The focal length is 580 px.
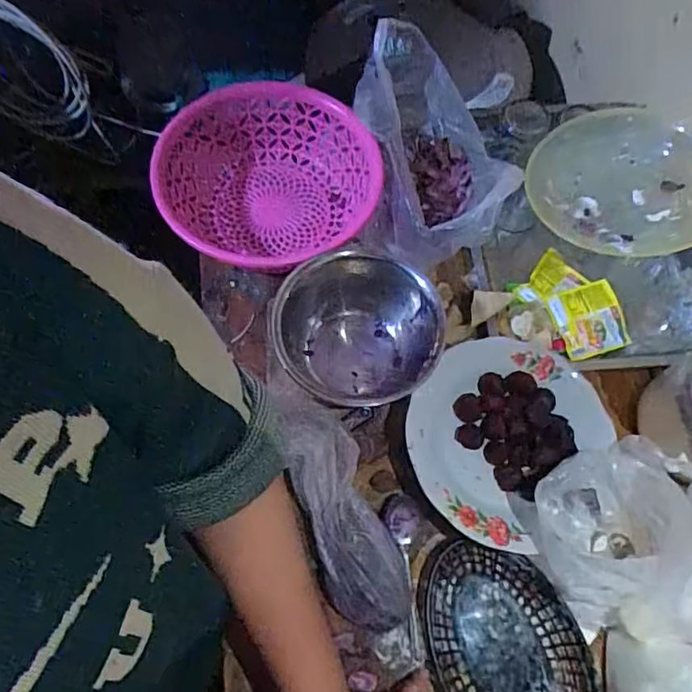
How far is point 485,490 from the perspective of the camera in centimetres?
57.3

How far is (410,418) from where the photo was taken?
0.56m

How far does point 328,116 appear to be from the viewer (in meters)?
0.75

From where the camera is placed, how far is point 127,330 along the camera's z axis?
0.29 m

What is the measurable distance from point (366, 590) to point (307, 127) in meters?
0.57

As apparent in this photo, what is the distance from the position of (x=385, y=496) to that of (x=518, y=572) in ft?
0.49

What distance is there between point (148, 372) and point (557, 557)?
375mm

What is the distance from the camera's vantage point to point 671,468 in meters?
0.52

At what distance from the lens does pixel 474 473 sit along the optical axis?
58.0 centimetres

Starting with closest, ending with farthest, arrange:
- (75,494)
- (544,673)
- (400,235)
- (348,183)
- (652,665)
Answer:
1. (75,494)
2. (652,665)
3. (544,673)
4. (400,235)
5. (348,183)

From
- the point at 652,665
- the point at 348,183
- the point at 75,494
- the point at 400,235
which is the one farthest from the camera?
the point at 348,183

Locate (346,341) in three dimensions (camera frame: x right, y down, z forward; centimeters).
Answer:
(0.0, -0.5, 68.0)

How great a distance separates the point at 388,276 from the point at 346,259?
49 mm

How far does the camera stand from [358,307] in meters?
0.67

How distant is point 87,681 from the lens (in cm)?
25.5

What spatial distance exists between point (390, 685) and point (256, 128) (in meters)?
0.67

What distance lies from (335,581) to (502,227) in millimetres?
494

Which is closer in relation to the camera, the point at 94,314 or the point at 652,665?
the point at 94,314

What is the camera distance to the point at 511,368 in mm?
612

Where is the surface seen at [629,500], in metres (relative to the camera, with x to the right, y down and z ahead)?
(0.258, 0.140, 0.529)

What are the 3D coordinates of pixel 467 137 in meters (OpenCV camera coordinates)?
(0.154, -0.264, 0.738)

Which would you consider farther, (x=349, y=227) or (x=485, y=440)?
(x=349, y=227)

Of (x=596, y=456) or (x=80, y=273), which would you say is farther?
(x=596, y=456)
